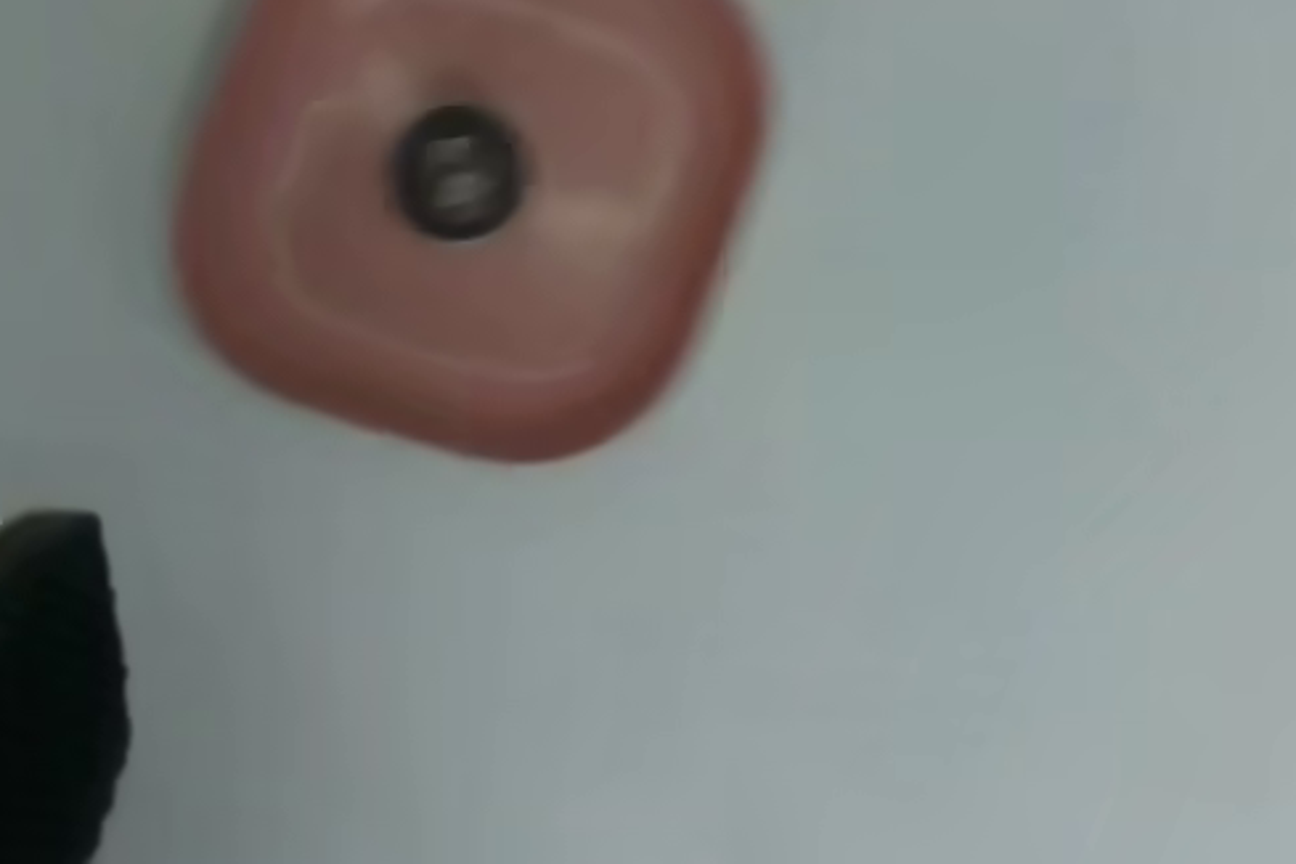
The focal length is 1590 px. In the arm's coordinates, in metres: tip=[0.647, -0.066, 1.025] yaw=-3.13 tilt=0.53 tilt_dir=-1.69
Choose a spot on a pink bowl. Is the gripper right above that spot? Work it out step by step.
Pink bowl: pixel (486, 123)
Spot straight below the gripper: (650, 514)
Gap right in the image ≈ -0.041 m
Gap up in the image ≈ 0.096 m
Image right, in the arm's axes = (cos(yaw), sin(yaw)) = (cos(-3.13), sin(-3.13)) = (-1.000, -0.012)
Image up, in the arm's axes = (-sin(yaw), cos(yaw)) = (0.012, -1.000)
Move = gap right × image right + gap up × image up = -0.041 × (-1.000, -0.012) + 0.096 × (0.012, -1.000) = (0.042, -0.096) m
Goal = tip + move = (0.647, -0.066) + (0.042, -0.096) = (0.689, -0.162) m
Length of the move = √(0.042² + (-0.096)²) = 0.105 m
Lined up (within 0.02 m)? 0.105 ≥ 0.02, so no
